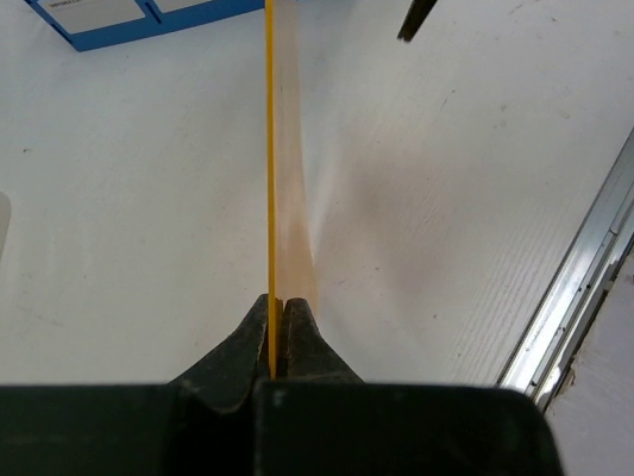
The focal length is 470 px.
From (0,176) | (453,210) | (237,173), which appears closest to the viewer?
(453,210)

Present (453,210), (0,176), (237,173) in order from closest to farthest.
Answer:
(453,210)
(237,173)
(0,176)

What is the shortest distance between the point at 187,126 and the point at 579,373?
1.402 ft

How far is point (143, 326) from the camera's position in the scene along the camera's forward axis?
44.2 cm

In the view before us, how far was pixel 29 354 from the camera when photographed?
451 millimetres

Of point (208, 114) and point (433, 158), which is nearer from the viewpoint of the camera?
point (433, 158)

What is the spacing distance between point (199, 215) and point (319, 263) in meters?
0.13

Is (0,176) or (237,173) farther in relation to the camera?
(0,176)

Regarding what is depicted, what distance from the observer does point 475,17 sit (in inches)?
18.30

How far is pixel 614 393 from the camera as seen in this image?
375 millimetres

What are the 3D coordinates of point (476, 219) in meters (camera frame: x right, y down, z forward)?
(0.142, -0.016, 0.423)

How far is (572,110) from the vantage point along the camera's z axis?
1.418 feet

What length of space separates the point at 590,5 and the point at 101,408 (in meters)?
0.55

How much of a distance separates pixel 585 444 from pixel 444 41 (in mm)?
379

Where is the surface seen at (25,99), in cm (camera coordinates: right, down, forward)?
(-32.8, -15.6, 51.7)

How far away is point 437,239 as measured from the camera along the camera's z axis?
1.389 feet

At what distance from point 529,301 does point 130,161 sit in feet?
1.34

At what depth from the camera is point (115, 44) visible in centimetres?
51.5

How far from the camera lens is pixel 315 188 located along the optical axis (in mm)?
449

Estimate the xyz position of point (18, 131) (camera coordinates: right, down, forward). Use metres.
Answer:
(-0.332, -0.119, 0.509)

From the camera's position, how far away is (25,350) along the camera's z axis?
453mm

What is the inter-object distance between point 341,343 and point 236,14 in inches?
14.15

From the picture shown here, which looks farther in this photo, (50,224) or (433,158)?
(50,224)
